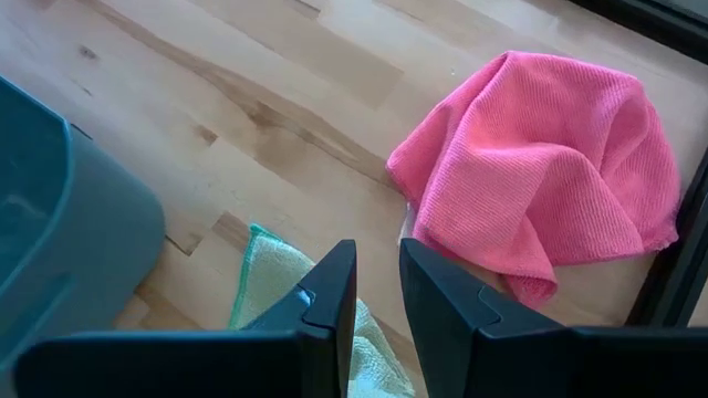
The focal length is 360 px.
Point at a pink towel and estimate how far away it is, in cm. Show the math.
Position in the image: (542, 166)
Opposite edges: (484, 66), (577, 263)
Size in the image = sqrt((577 - 484)**2 + (263 - 66)**2) = 218 px
Actual size ~ 14.6 cm
Distance = focal length * actual size / size in the image = 360 * 14.6 / 218 = 24.1 cm
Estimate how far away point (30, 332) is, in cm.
16.5
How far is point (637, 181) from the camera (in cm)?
26.4
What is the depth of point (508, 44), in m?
0.303
